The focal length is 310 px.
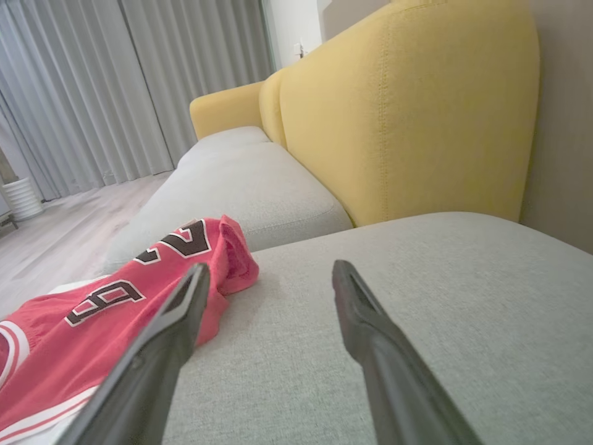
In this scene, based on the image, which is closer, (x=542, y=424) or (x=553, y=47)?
(x=542, y=424)

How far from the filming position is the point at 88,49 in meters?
3.05

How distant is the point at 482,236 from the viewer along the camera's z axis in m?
0.39

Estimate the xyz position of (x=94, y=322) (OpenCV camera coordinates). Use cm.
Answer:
(-18.0, 8.9, 24.7)

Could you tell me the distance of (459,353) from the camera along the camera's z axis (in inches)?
9.00

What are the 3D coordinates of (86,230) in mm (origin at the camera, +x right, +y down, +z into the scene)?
(-1478, 49, 2009)

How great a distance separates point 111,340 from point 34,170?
427.2cm

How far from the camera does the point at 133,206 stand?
7.742ft

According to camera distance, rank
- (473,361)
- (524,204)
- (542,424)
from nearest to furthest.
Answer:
1. (542,424)
2. (473,361)
3. (524,204)

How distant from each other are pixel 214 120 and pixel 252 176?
2.07 m

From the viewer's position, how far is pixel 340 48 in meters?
0.66

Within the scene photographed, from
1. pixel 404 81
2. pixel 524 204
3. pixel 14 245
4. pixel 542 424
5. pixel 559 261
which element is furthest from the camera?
pixel 14 245

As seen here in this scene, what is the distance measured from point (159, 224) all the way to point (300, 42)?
1941 mm

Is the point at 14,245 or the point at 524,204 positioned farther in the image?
the point at 14,245

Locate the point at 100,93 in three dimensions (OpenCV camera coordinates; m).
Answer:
(-2.121, -1.414, 3.199)

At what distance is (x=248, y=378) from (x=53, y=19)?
4198mm

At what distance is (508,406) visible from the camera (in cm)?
18.7

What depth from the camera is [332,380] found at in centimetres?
21.9

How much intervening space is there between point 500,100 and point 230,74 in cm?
340.8

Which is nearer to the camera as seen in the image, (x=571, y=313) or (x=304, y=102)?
(x=571, y=313)

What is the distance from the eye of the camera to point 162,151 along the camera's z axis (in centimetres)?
353.1

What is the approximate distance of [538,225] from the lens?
24.30 inches

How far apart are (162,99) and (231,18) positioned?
44.07 inches
